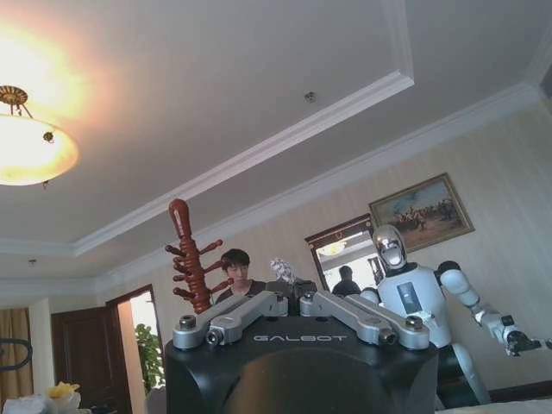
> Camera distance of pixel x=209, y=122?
Roughly 2.52 m.
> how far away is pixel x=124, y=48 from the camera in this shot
Around 1.74 m.
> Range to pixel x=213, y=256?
About 4.30 m from the camera.
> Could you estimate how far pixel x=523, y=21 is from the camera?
Its depth is about 2.27 m.
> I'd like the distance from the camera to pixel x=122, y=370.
4.74 m from the camera.
